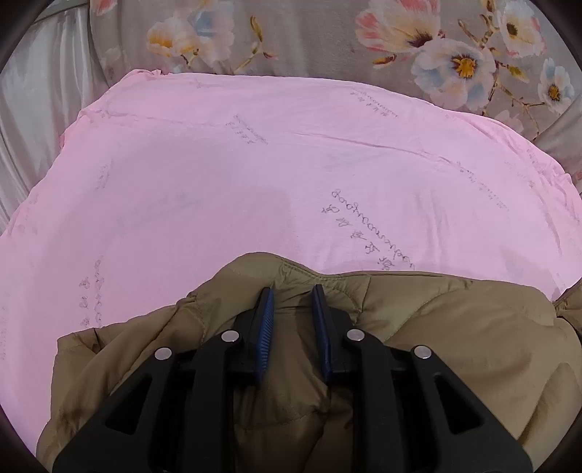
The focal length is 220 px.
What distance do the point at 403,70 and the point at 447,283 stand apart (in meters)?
0.474

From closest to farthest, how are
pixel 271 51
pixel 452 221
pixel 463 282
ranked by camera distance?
pixel 463 282 → pixel 452 221 → pixel 271 51

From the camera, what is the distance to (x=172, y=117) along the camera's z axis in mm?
292

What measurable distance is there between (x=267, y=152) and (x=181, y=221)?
130 millimetres

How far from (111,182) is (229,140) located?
164 mm

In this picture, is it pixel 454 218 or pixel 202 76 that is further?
pixel 202 76

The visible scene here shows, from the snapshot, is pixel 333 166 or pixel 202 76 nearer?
pixel 333 166

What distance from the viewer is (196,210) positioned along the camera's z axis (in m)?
0.179

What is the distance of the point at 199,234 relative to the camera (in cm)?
16.3

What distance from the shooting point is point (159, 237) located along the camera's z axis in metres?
0.160

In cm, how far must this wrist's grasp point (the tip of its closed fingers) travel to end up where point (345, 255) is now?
5.0

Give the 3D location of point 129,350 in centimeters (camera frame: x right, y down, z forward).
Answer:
(-7.2, 5.1, 7.1)

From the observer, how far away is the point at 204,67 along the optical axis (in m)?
0.418

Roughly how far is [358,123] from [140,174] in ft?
0.971

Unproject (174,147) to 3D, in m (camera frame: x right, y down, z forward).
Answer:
(-0.152, -0.117, 0.250)

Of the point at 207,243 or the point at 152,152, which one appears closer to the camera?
the point at 207,243

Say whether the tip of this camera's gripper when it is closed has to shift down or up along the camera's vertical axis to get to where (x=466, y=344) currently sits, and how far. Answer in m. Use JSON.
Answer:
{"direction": "down", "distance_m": 0.024}

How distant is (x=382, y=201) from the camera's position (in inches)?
7.65

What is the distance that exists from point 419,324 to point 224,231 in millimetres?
145

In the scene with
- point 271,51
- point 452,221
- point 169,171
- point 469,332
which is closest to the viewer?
point 469,332

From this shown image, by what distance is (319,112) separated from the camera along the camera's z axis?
301mm

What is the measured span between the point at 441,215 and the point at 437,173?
0.078 metres

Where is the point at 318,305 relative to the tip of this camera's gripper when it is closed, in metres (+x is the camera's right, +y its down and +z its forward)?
(0.012, -0.005, -0.038)

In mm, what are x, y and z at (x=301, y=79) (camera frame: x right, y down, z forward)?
(22, -324, 381)

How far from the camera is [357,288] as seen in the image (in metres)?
0.115

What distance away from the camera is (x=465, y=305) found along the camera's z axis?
0.101m

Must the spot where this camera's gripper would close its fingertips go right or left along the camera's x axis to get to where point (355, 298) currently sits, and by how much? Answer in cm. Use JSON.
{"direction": "right", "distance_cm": 3.4}
